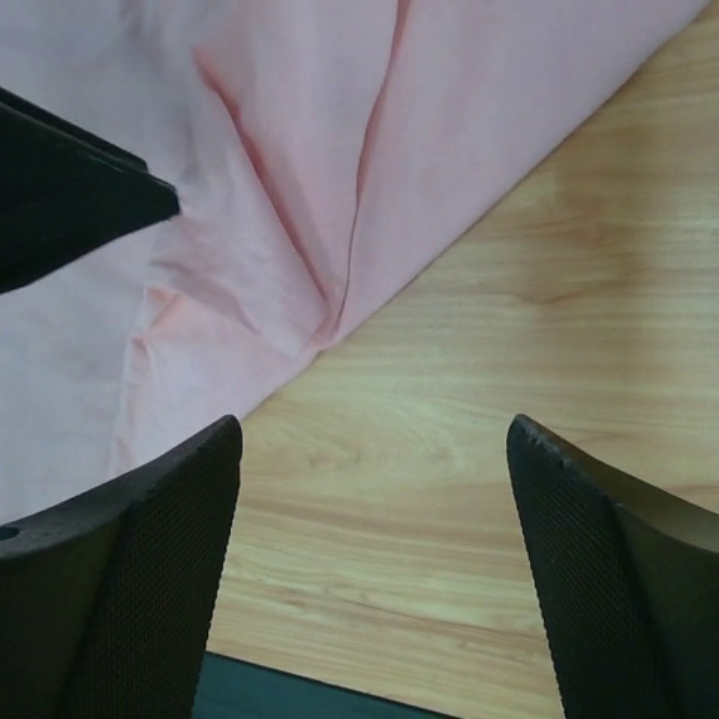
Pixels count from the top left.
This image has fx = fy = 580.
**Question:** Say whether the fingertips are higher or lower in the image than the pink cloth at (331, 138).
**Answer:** In the image, the fingertips appear lower than the pink cloth at (331, 138).

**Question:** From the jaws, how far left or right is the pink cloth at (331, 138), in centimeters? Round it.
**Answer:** My estimate is 2 cm left.

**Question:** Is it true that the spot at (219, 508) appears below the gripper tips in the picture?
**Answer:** Yes.

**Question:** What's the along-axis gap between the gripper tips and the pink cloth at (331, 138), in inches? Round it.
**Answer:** Close to 6 in.

